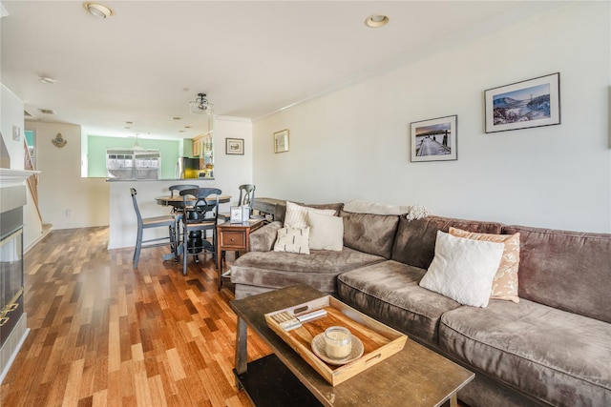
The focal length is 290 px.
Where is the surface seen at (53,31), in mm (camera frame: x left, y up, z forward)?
(1968, 1344, 2264)

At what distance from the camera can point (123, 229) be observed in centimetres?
475

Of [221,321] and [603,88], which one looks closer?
[603,88]

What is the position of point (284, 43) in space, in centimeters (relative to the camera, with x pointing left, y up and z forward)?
(18, 137, 247)

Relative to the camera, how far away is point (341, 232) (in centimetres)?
283

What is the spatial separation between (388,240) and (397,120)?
1.23m

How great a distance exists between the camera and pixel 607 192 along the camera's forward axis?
66.9 inches

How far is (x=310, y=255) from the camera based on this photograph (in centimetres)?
257

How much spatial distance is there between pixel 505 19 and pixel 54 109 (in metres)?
6.16

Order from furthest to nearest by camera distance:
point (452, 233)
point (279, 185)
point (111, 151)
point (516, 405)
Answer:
point (111, 151) → point (279, 185) → point (452, 233) → point (516, 405)

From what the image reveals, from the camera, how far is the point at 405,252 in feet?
7.73

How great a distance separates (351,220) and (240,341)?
1.66 meters

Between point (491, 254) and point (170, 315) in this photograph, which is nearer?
point (491, 254)

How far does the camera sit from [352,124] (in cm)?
340

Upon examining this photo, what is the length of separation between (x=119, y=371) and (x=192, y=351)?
16.0 inches

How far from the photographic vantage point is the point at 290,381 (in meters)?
1.46

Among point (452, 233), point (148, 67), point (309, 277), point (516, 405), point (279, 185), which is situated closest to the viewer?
point (516, 405)

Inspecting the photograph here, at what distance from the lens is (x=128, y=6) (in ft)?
6.35

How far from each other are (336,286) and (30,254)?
4654 millimetres

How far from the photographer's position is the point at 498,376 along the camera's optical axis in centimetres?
123

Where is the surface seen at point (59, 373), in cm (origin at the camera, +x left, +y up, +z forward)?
(144, -99, 169)

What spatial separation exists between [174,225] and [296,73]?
2562 mm
